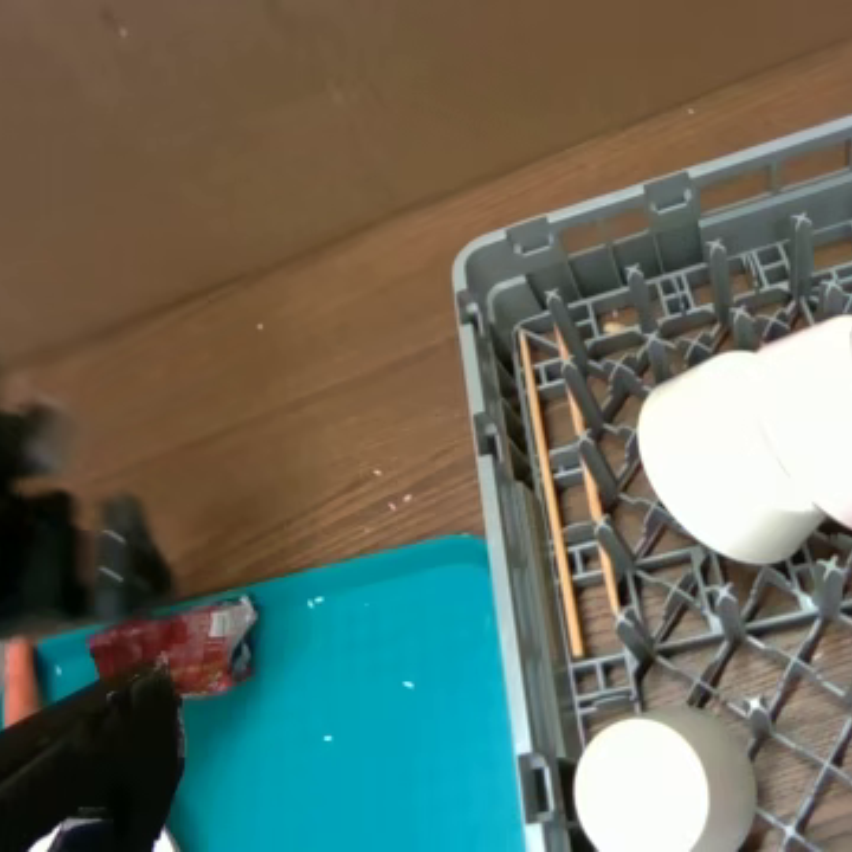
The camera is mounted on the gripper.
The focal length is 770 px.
The white bowl at <727, 462> — how far ahead of the fingertips along the approach axis?
[a] 0.42 metres [b] 0.17 metres [c] 0.27 metres [d] 0.11 metres
c
Check whether the white bowl at <727, 462> lies right of the TCP.
[a] No [b] Yes
b
